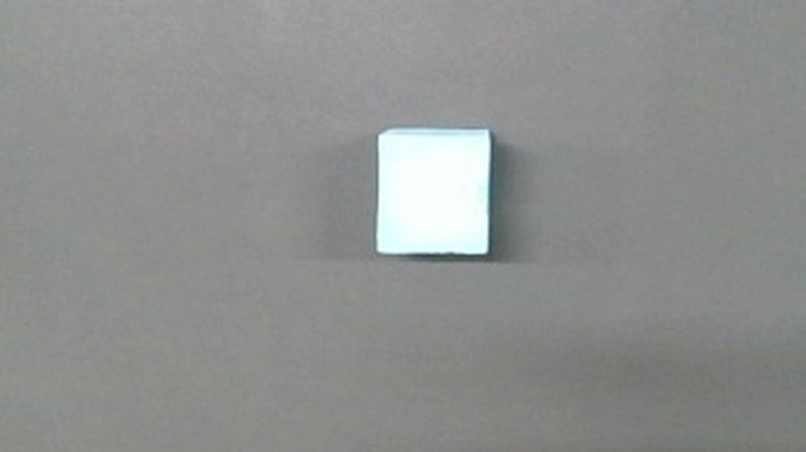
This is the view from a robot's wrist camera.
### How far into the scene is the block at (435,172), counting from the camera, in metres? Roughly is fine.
It's roughly 0.51m from the lens.

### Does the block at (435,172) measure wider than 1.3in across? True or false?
true

